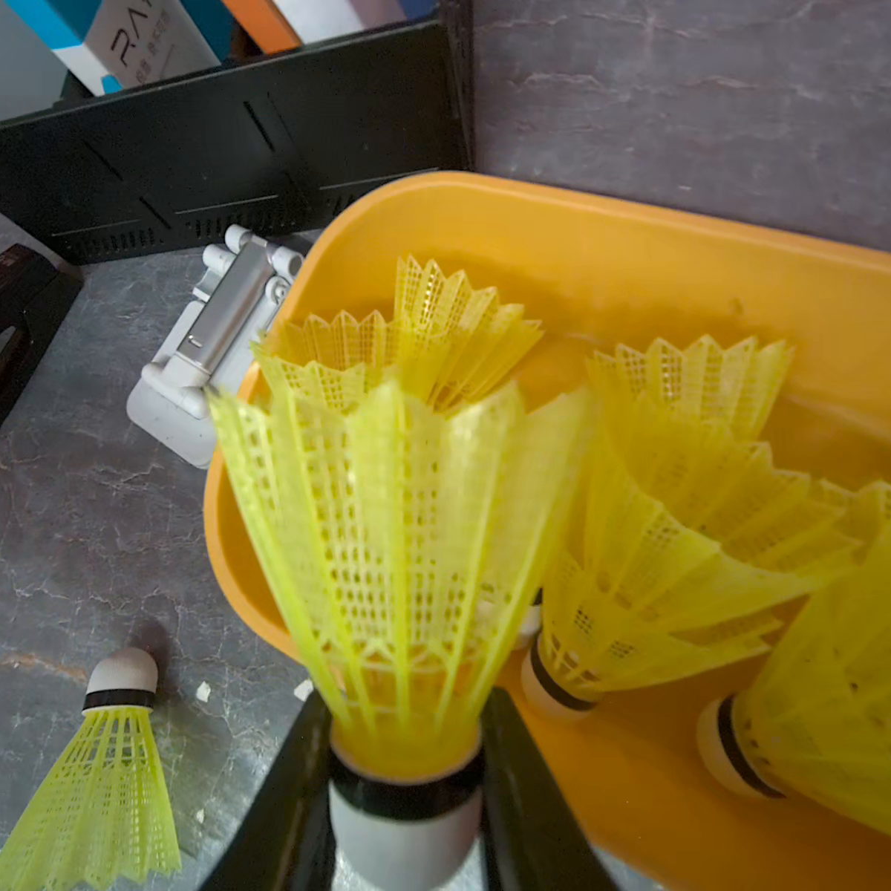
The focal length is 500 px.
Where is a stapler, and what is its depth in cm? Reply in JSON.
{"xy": [16, 295], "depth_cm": 28.0}
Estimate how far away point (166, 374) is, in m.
0.241
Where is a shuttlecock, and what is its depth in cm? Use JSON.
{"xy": [96, 830], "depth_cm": 17.7}
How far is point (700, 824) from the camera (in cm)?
13.8
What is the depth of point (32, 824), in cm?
17.1
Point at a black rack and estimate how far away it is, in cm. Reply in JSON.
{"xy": [254, 143], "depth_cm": 22.5}
